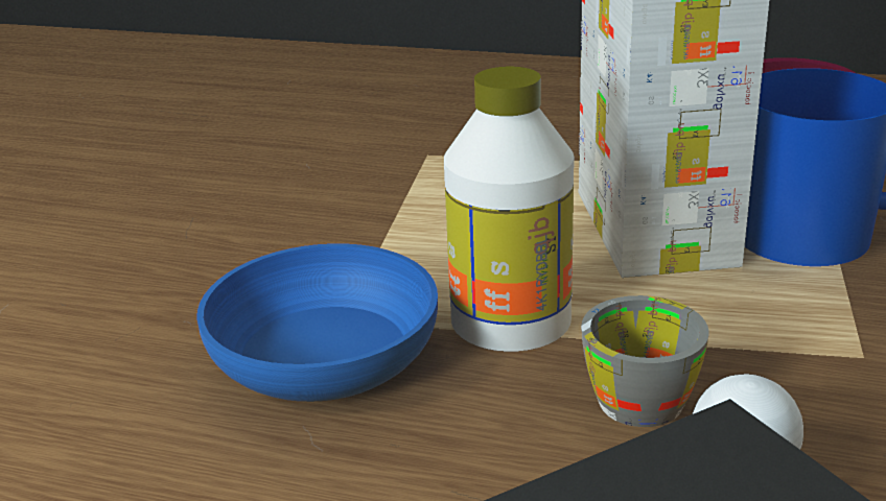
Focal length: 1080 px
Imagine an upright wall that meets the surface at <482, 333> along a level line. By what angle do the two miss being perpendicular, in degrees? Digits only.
90
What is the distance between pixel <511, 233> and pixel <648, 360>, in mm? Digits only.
90
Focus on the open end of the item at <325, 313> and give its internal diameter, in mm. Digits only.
107
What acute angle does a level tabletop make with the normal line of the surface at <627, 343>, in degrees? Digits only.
14
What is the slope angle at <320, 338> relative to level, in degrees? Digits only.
0
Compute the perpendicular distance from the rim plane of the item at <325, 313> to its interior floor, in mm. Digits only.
28
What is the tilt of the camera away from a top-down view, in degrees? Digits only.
62
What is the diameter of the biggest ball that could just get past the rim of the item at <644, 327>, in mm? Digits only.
46
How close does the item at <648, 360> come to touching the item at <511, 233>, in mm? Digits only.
34
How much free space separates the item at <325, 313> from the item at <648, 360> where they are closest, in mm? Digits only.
69
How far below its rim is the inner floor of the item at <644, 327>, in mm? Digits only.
32
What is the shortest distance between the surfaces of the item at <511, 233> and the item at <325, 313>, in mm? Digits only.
10
